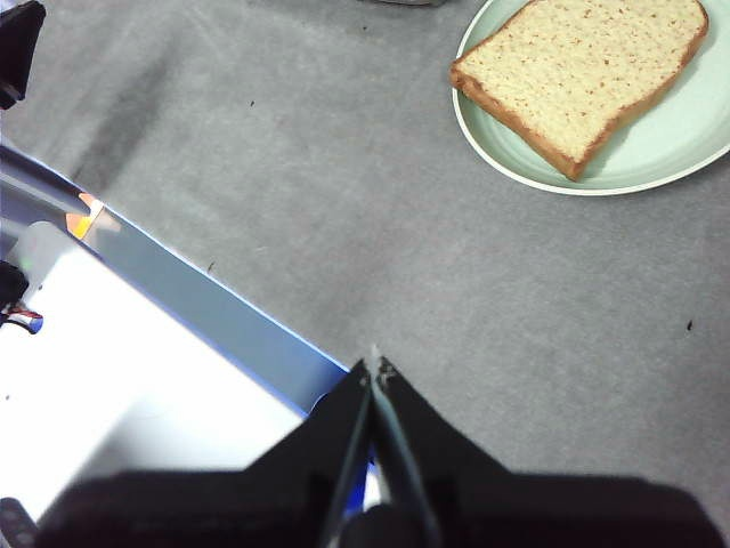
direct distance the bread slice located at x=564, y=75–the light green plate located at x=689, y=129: 3.3 inches.
